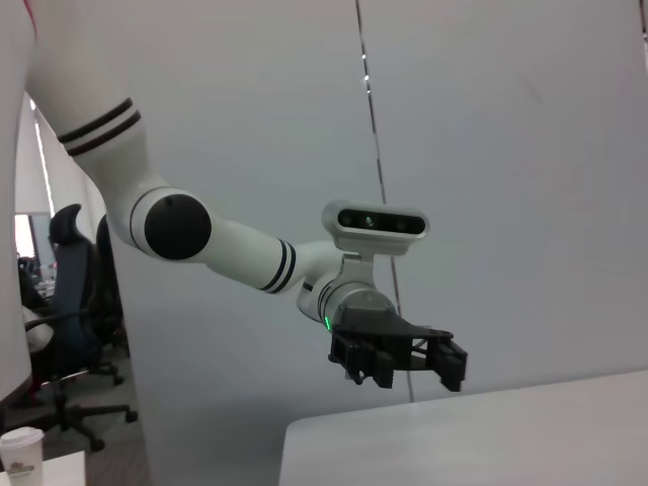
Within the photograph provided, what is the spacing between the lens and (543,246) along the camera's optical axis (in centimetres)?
87.1

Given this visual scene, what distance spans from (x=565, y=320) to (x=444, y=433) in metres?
0.255

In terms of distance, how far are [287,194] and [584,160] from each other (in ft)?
1.370

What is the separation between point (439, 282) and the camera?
0.879 metres

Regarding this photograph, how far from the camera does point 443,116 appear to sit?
855 millimetres

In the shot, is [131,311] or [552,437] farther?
[131,311]

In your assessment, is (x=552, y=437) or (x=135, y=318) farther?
(x=135, y=318)

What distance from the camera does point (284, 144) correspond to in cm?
86.2

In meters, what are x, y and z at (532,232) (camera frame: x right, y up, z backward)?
(0.284, 0.017, -0.869)

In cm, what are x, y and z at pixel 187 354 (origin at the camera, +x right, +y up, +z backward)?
(-20.6, -15.9, -88.6)

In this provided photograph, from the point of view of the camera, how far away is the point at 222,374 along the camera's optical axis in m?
0.890

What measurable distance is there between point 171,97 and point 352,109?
25.2 cm

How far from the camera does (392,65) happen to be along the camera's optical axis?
850mm

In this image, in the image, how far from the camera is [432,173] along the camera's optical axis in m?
0.863

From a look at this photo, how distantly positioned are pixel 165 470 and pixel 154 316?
0.228 m

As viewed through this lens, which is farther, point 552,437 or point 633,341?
point 633,341

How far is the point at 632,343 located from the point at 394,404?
349mm

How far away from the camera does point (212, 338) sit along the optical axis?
88.5 cm

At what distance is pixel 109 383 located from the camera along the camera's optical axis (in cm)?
309.1

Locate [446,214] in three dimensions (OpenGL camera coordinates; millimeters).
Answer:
(163, 43, -869)

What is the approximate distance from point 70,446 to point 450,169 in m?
2.078
